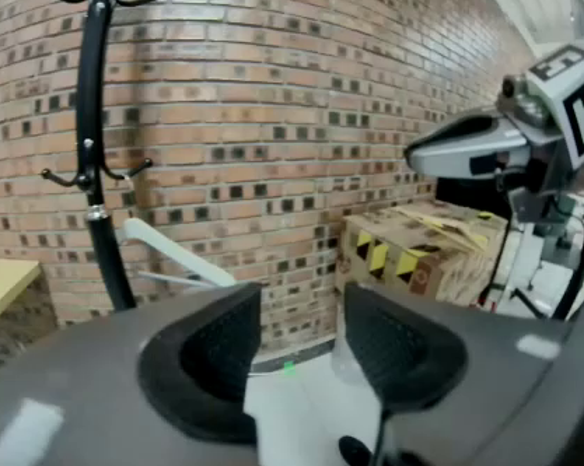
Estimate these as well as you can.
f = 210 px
Measured in 3D, the distance from the spot at pixel 409,84 to the spot at pixel 135,245 is 1.23 m.
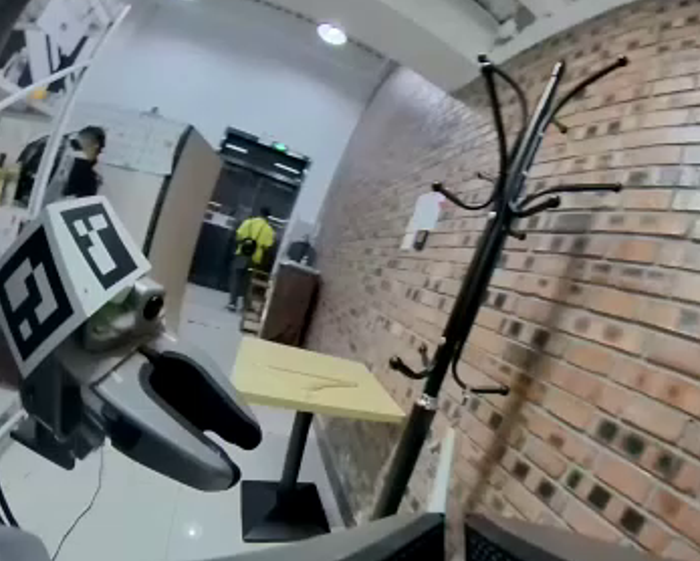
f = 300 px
Measured in 3D, the distance from the spot at pixel 305,235 to the spot at pixel 406,124 is 2.55 m.
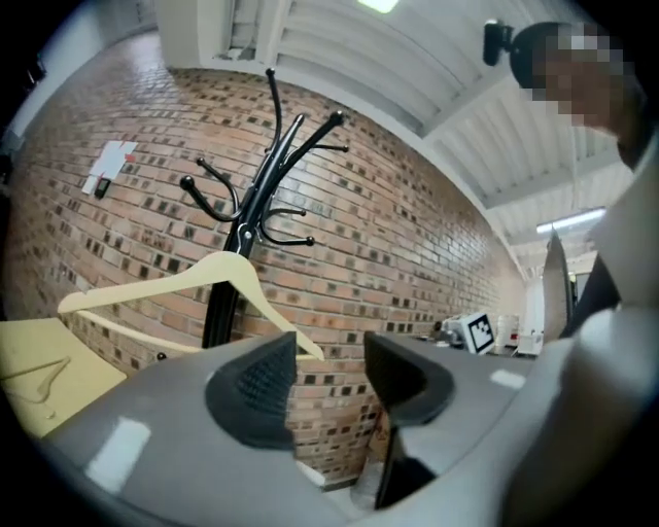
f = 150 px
Measured in 3D, the distance from the spot at pixel 395,202 to the spot at pixel 317,272 is 0.59 m.
